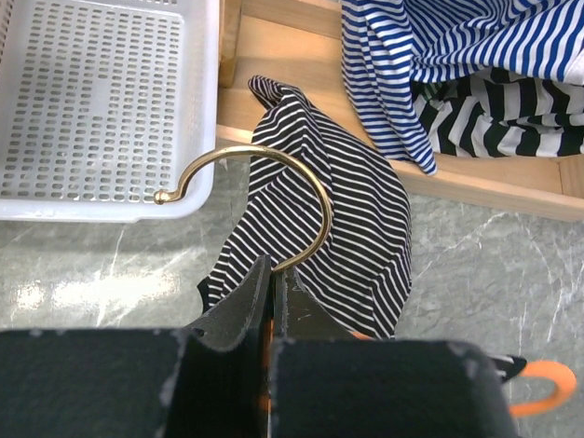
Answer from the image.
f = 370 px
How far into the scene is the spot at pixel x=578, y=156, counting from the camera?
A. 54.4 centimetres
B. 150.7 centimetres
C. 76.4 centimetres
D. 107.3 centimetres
A
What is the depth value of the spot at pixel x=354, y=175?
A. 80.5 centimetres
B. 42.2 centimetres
B
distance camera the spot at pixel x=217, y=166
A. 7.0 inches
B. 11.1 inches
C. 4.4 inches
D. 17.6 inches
D
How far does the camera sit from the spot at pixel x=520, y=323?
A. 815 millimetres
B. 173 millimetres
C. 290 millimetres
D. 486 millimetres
D
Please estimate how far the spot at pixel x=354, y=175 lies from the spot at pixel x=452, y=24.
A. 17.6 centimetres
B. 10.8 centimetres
A
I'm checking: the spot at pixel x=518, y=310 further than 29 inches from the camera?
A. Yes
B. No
B
